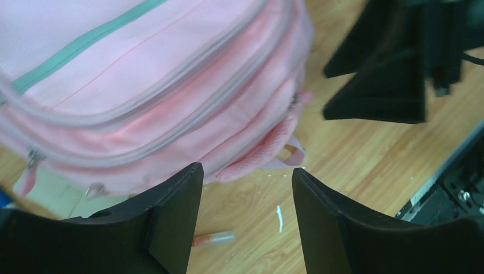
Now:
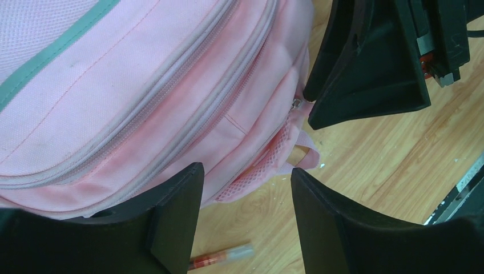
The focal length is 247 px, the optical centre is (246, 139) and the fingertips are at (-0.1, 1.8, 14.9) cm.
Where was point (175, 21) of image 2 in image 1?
[212, 19]
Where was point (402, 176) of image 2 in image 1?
[368, 186]
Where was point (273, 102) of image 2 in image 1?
[276, 97]
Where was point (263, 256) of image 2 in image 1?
[242, 244]
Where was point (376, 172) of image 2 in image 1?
[347, 180]
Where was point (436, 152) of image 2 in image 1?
[397, 170]
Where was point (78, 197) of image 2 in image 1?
[108, 145]
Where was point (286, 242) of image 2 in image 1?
[265, 233]
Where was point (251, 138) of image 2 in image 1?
[254, 124]
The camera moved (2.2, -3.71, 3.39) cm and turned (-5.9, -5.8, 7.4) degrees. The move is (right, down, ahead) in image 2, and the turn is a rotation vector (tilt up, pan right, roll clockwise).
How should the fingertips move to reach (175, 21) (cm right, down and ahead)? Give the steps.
Same point in image 1: (212, 19)
Lens distortion: small
With the camera's turn undone = (212, 19) rotated by (5.9, 5.8, -7.4) degrees = (218, -8)
Parallax in x = 218 − 175 = 43 px
Pixels from centre = 218 − 246 = -28 px
Depth = (focal length × move right − pixels from centre × move ahead) / parallax = (247 × 2.2 − (-28) × 3.39) / 43 = (543.4 − (-94.92)) / 43 = 638.32 / 43 = 14.8 cm
Right of the camera = (x − centre x) × depth / focal length = (175 − 246) × 14.8 / 247 = -4.3 cm
Down from the camera = (y − centre y) × depth / focal length = (21 − 139) × 14.8 / 247 = -7.1 cm
Offset = (right, down, depth) − fingertips = (-4.3, -7.1, 14.8) − (-0.1, 1.8, 14.9) = (-4.2, -8.9, -0.1) cm
Would the fingertips close on that exact spot? no
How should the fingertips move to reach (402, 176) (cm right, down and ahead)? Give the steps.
Same point in image 1: (368, 186)
Lens distortion: small
With the camera's turn undone = (368, 186) rotated by (5.9, 5.8, -7.4) degrees = (403, 144)
Parallax in y = 144 − 176 = -32 px
Pixels from centre = 144 − 139 = 5 px
Depth = (focal length × move down − pixels from centre × move ahead) / parallax = (247 × (-3.71) − 5 × 3.39) / (-32) = (-916.37 − 16.95) / (-32) = -933.32 / (-32) = 29.2 cm
Right of the camera ≈ 18.6 cm
Down from the camera ≈ 4.4 cm
Offset = (right, down, depth) − fingertips = (18.6, 4.4, 29.2) − (-0.1, 1.8, 14.9) = (18.7, 2.6, 14.3) cm
Would the fingertips close on that exact spot? no
